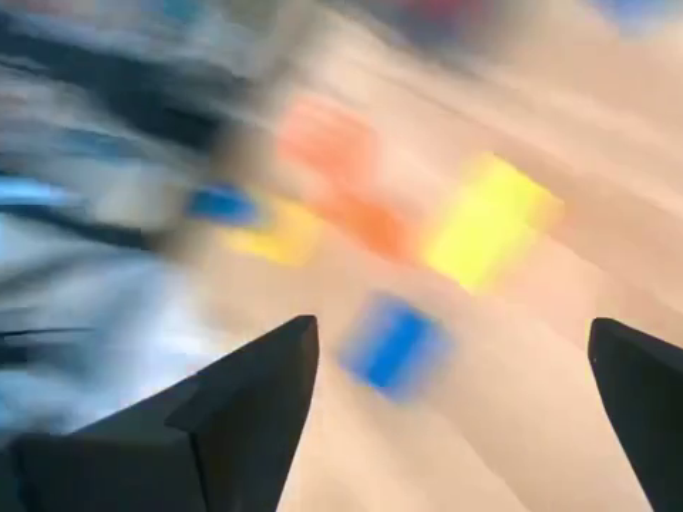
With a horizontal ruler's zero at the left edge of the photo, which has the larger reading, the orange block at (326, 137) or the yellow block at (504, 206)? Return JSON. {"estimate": "the yellow block"}
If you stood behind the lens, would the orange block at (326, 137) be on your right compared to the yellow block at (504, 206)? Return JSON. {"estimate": "no"}
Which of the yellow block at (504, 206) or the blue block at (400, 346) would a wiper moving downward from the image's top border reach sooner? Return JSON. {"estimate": "the yellow block"}
